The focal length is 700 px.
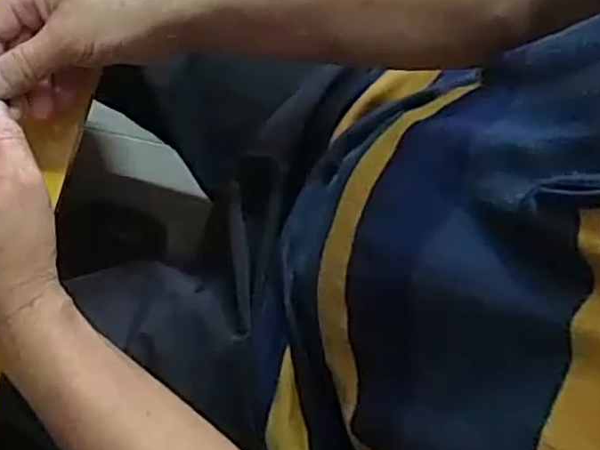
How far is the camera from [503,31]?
0.417 metres

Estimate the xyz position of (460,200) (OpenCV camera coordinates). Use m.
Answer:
(0.072, -0.014, 0.355)

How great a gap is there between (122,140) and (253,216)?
1.656 ft

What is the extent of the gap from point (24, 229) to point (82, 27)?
4.48 inches

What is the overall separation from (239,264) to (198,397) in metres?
0.094

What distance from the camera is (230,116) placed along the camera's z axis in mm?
565

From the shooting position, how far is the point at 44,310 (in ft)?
1.168

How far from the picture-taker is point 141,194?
37.30 inches

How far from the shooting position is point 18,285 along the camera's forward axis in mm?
348

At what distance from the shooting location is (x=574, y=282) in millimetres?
268

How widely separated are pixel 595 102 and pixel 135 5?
8.89 inches

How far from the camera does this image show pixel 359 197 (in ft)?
1.414

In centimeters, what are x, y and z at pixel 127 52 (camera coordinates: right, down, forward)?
(-9.8, -9.9, 38.4)

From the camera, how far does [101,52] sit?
0.373m

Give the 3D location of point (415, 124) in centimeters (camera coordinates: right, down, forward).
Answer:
(6.4, -6.0, 42.6)

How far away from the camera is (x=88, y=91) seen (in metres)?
0.402
